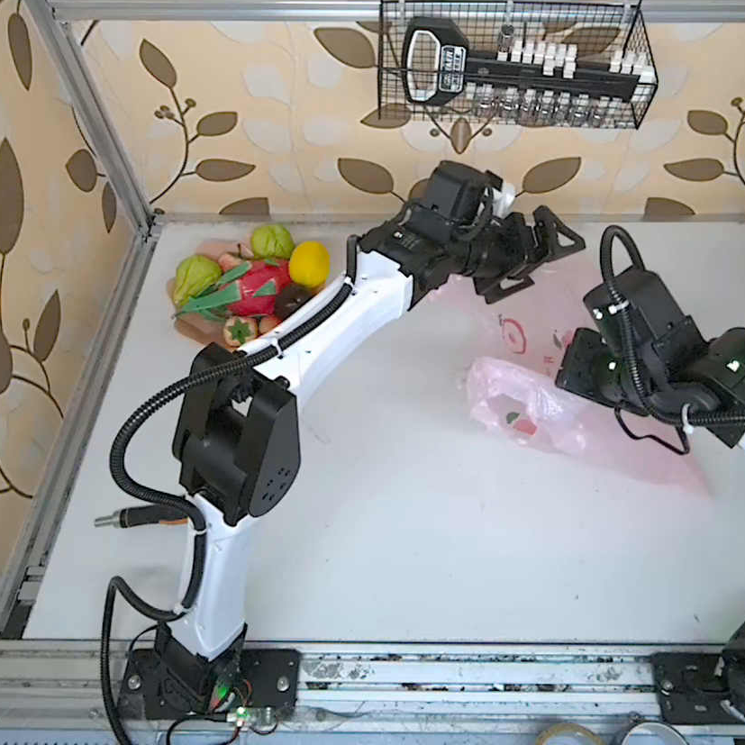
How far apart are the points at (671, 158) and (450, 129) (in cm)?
39.1
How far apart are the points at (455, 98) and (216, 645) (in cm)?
69.9
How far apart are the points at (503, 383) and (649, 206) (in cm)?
68.6
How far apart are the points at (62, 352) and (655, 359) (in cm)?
87.5
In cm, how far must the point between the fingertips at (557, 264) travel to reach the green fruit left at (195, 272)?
56.2
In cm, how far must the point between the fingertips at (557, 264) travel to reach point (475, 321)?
19.8
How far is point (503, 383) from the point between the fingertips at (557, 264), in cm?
20.7
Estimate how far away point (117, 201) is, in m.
1.207
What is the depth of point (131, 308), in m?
1.129
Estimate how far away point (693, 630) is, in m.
0.804
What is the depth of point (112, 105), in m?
1.086
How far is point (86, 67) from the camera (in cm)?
102.7
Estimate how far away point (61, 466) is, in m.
0.985
